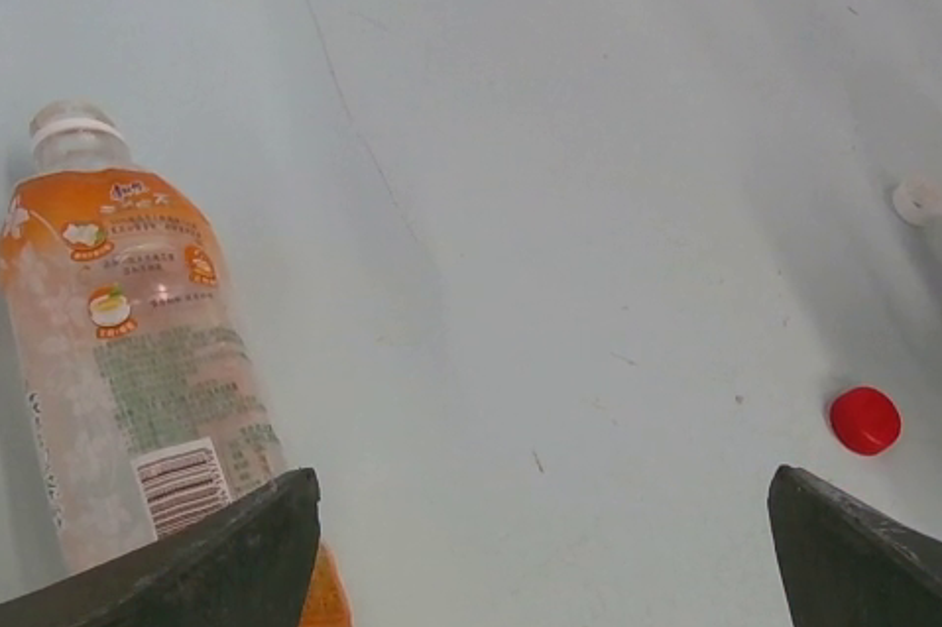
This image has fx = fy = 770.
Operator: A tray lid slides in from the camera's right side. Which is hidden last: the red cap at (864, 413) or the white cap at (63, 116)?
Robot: The white cap.
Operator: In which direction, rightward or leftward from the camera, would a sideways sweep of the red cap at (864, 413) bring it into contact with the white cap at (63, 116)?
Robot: Leftward.
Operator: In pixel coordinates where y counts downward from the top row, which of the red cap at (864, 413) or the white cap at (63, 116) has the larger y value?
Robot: The red cap.
